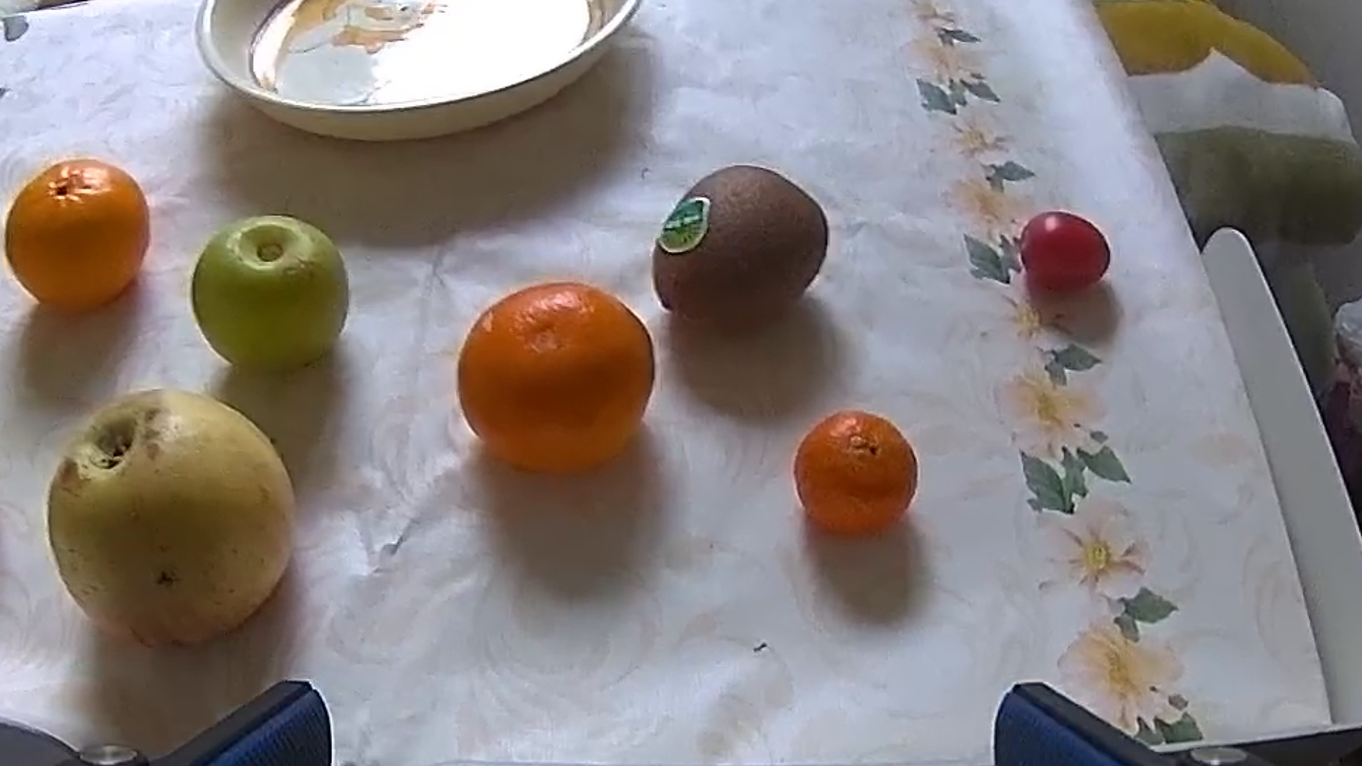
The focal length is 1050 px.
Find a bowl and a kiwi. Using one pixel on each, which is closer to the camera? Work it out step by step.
Bowl: at (417, 10), depth ~ 42.7 cm
Kiwi: at (745, 238), depth ~ 31.1 cm
Depths: 31.1 < 42.7
Answer: kiwi
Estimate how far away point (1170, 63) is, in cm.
58.3
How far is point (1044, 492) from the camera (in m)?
0.303
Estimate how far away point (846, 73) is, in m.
0.416
